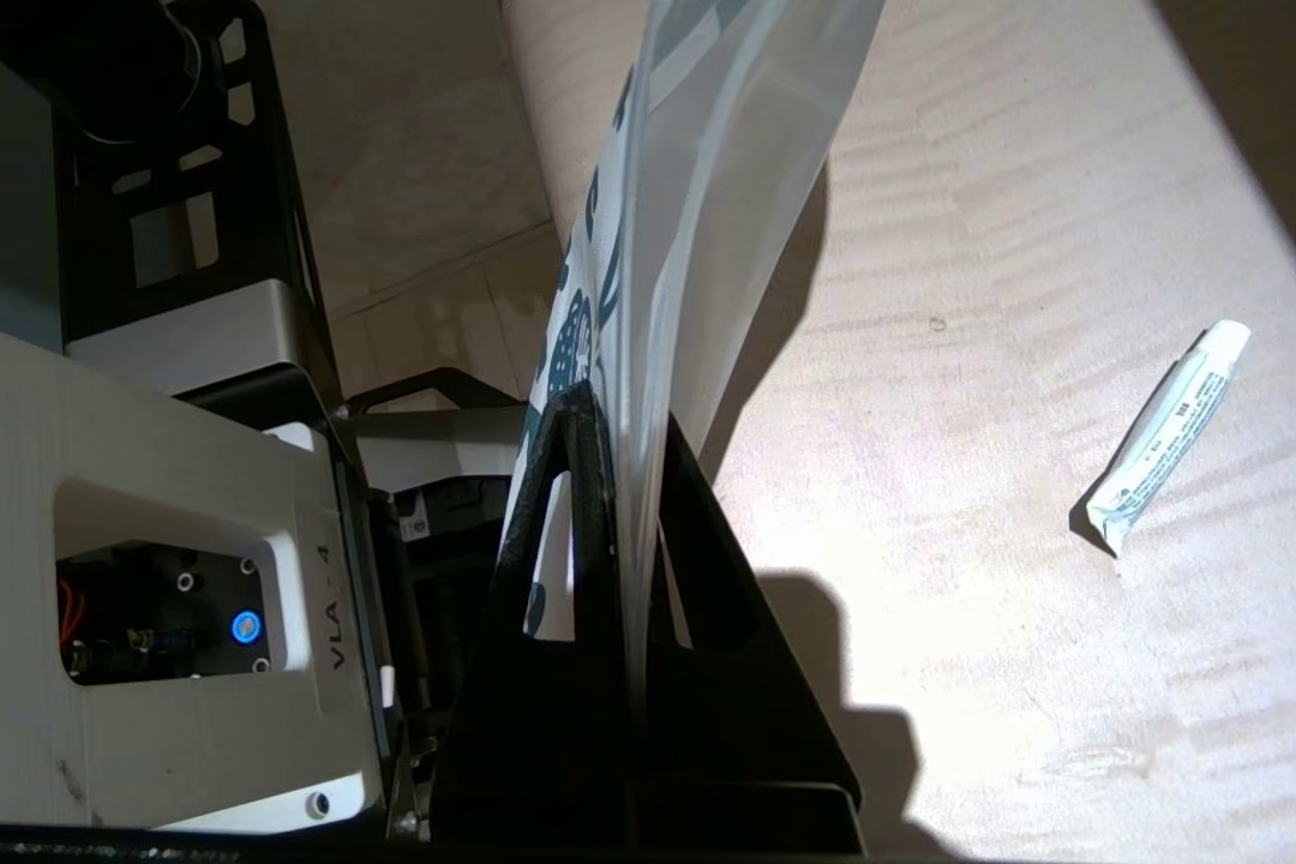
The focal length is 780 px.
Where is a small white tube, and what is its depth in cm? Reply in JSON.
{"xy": [1177, 412], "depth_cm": 21.2}
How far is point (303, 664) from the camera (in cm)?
33.8
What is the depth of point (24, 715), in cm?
19.0
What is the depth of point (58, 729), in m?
0.199
